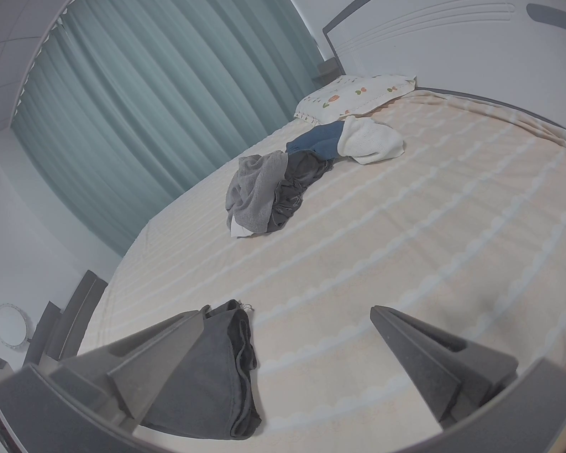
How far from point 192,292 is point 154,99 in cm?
164.0

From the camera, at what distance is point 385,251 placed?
24.6cm

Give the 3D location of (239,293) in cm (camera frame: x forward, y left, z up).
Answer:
(33.7, 8.2, -12.9)

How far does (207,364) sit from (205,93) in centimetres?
166.1

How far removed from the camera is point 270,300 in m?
0.294

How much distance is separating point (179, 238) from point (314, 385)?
73.2cm

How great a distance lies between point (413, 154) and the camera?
33.9 cm

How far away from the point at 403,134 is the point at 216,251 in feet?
1.953

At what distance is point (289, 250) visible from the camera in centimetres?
35.0

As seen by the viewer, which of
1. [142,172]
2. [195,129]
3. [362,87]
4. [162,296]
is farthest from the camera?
[142,172]

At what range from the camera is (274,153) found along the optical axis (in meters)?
0.418

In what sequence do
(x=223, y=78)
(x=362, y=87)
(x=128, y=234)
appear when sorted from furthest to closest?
(x=128, y=234)
(x=223, y=78)
(x=362, y=87)

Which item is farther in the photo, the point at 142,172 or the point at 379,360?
the point at 142,172

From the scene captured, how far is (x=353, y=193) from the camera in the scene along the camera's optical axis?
0.362 m

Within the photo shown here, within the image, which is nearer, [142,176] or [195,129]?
[195,129]

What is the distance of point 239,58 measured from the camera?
105.8cm

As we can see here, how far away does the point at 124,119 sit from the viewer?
1.165 m

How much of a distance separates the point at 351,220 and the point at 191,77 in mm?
1616

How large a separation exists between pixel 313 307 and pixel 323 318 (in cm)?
2.3

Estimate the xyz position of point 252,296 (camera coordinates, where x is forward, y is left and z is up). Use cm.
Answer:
(31.8, 5.5, -12.6)

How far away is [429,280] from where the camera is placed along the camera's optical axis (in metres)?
0.185

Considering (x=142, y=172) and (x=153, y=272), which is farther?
(x=142, y=172)

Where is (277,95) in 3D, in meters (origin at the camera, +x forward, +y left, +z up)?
(1.298, 0.044, 1.060)
